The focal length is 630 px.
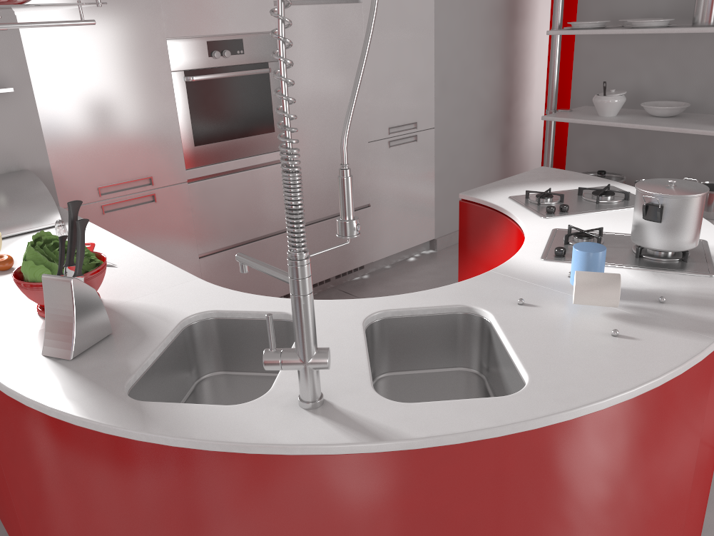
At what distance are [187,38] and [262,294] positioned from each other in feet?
4.52

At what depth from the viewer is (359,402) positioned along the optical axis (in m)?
1.21

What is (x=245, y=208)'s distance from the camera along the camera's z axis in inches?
131

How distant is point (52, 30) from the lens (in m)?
2.51

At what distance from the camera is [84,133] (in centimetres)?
269

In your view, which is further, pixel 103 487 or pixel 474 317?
pixel 474 317

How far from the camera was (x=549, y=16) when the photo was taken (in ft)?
15.5

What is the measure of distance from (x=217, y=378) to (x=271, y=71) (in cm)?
203

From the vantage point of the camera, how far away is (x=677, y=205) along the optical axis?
1.70 metres

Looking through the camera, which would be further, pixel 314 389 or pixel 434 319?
pixel 434 319

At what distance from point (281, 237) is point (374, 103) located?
0.99 metres

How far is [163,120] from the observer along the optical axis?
9.53ft

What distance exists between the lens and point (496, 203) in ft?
7.93

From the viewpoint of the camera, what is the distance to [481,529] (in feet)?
3.93

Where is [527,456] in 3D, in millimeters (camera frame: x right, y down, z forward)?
(313, 345, 1160)

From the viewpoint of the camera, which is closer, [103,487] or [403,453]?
[403,453]

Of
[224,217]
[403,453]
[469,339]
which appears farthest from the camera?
[224,217]

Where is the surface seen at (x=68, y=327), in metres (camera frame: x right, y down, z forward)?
(-0.65, 0.13, 1.42)

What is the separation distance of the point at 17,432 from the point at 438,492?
3.00ft

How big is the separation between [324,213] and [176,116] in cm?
107

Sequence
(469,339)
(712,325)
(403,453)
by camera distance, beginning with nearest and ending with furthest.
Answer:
1. (403,453)
2. (712,325)
3. (469,339)

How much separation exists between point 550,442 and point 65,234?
1829 millimetres

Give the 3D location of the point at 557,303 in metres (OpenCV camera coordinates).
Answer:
(0.50, 0.09, 1.57)
